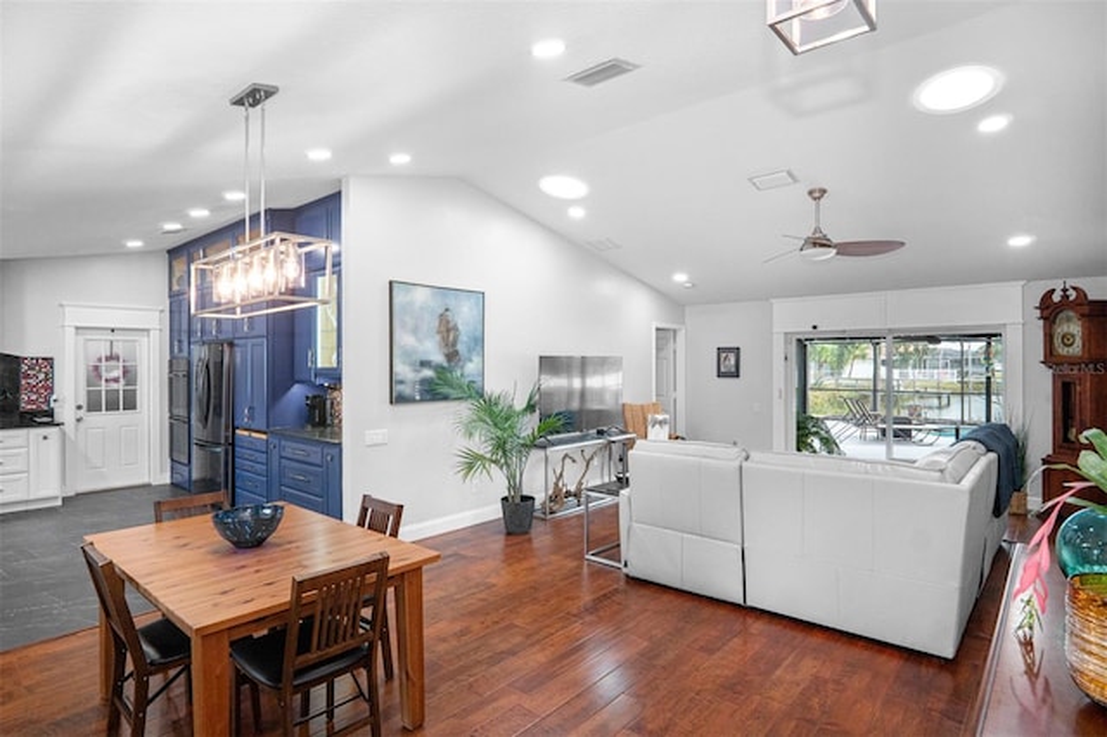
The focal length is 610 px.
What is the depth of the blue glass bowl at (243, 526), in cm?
262.3
